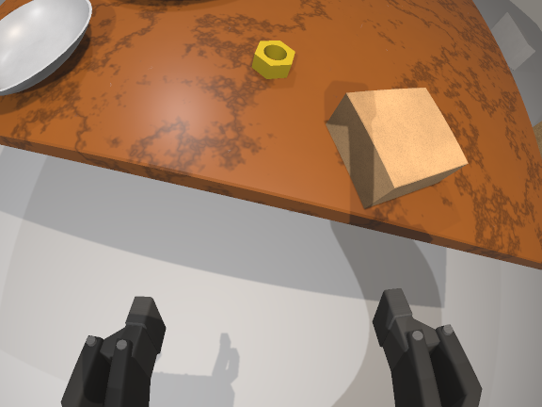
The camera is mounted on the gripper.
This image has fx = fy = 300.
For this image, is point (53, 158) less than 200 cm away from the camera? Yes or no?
Yes.
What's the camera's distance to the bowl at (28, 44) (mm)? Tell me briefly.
The bowl at (28, 44) lies at roughly 243 mm from the camera.
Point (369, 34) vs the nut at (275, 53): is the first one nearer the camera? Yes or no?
No.
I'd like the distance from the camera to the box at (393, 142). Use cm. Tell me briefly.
From where the picture was taken, the box at (393, 142) is about 22.6 cm away.
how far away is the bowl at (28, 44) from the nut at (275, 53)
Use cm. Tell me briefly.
The distance from the nut at (275, 53) to the bowl at (28, 44) is 31.1 cm.
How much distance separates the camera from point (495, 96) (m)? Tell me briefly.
In this image, the depth of point (495, 96) is roughly 0.396 m.
